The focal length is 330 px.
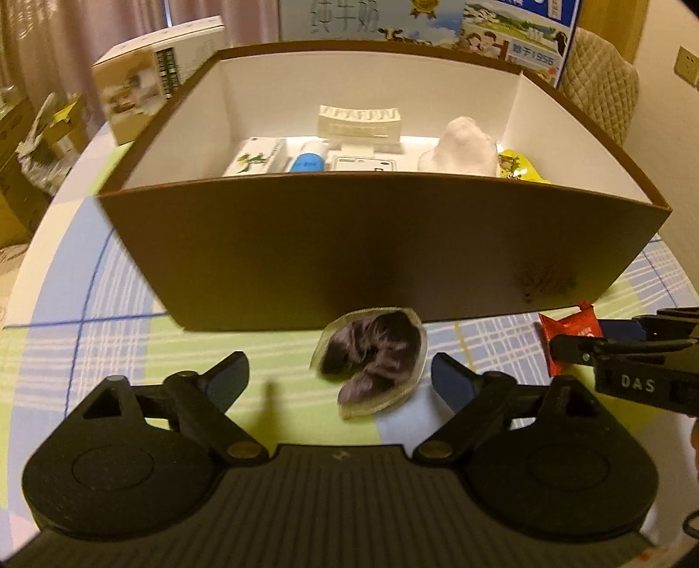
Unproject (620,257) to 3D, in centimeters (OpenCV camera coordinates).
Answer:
(20.0, -1.5, 16.9)

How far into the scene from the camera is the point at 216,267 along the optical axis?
153 millimetres

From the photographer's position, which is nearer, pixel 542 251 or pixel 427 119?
pixel 542 251

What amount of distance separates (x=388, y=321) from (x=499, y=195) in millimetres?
87

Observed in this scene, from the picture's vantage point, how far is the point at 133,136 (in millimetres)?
359

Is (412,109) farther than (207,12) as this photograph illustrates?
No

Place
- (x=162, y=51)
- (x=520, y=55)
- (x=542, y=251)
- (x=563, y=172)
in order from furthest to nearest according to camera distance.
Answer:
(x=520, y=55), (x=162, y=51), (x=563, y=172), (x=542, y=251)

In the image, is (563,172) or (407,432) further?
(563,172)

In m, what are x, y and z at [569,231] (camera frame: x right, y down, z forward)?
(0.125, -0.025, 0.145)

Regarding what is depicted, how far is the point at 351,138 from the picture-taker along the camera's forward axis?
0.317m

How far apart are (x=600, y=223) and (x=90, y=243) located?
41.2cm

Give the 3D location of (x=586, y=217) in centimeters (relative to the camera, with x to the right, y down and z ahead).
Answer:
(13.1, -3.2, 13.6)

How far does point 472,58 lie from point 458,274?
0.886ft

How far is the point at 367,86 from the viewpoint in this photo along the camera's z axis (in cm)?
30.5

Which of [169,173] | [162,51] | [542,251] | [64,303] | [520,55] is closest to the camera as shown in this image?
[542,251]

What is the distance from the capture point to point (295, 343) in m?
0.205

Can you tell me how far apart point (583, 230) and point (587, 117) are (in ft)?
0.512

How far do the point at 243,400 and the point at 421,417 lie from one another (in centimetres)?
10.8

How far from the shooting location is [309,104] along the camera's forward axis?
0.317 meters

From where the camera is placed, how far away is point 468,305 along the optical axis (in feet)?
0.658

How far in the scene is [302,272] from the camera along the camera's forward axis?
16.0cm

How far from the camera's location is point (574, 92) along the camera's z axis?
499 millimetres

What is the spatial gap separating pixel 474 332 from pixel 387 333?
0.274 feet
